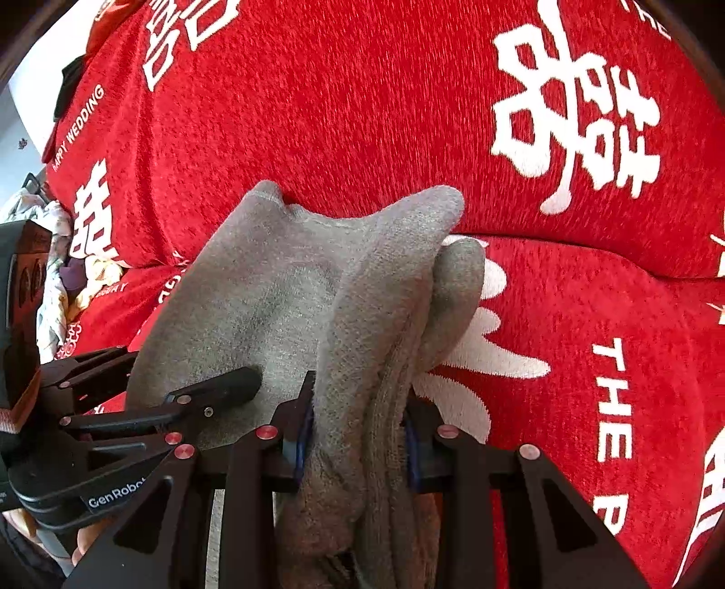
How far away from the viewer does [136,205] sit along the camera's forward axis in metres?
0.336

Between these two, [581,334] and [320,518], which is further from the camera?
[581,334]

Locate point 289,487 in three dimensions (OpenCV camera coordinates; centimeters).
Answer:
(-1.8, 4.9, 6.4)

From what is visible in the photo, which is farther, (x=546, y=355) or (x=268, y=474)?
(x=546, y=355)

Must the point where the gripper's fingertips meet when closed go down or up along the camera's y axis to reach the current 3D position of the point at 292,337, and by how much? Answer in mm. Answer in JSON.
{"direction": "up", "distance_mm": 21}

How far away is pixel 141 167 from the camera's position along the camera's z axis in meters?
0.290

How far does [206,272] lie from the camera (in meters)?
0.154

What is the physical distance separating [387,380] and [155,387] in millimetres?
117

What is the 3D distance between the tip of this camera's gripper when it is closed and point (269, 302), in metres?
0.069

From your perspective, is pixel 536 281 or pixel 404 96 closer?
pixel 404 96

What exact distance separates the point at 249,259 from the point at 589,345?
25.7cm

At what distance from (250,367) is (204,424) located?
0.041 metres

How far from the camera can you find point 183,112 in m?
0.218

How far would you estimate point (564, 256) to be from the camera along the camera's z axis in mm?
222

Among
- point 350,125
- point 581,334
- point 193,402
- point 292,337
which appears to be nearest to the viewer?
point 193,402

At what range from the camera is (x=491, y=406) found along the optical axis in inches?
6.20

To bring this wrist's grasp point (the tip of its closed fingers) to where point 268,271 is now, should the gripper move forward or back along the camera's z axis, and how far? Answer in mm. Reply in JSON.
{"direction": "forward", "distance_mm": 39}

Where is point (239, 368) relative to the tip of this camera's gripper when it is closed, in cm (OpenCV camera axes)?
(-6.2, -0.6, 0.6)

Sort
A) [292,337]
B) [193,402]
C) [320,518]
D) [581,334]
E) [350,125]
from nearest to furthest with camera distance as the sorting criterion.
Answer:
[320,518]
[193,402]
[292,337]
[581,334]
[350,125]

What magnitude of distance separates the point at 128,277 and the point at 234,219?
55.5 cm

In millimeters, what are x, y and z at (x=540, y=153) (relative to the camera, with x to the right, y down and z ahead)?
(146, -123, 159)

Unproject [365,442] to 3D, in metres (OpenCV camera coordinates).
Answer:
(0.003, 0.041, 0.078)

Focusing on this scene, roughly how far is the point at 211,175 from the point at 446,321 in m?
0.301

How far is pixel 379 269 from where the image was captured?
10.1cm

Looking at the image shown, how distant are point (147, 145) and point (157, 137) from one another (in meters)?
0.037

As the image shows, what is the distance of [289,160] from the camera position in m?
0.230

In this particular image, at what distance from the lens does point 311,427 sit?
0.084 m
